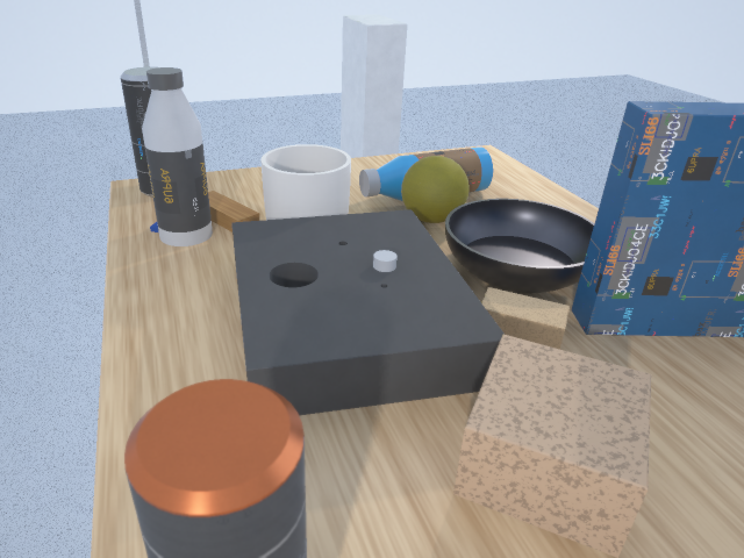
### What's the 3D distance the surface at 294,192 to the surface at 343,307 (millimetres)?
approx. 158 mm

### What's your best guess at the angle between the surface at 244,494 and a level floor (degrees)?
approx. 45 deg

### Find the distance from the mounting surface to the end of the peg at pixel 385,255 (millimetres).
approx. 9 mm

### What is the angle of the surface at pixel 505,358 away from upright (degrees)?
approx. 90 deg

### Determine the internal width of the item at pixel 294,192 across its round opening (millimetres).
approx. 76 mm

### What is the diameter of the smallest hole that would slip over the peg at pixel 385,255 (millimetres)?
approx. 18 mm

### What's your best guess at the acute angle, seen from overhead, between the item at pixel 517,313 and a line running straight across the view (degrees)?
approx. 22 deg

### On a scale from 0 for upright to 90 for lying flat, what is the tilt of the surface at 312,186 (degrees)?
approx. 0 deg

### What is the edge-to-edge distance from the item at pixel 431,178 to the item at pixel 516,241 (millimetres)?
approx. 17 mm

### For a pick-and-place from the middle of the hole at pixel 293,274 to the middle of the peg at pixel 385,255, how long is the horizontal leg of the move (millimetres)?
approx. 70 mm

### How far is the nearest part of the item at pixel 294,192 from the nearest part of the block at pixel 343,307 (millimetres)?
approx. 5 mm

